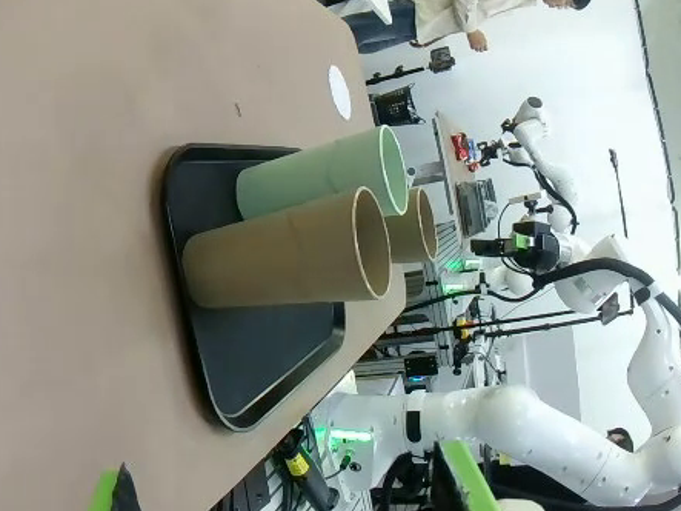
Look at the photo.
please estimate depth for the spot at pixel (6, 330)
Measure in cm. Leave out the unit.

27.7

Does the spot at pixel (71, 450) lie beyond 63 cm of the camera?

no

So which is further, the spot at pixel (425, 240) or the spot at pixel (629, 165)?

spot at pixel (629, 165)

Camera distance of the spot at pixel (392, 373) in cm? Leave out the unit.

245.0

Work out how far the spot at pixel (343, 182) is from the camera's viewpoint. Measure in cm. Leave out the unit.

50.1

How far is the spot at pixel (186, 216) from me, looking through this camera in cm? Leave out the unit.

46.8

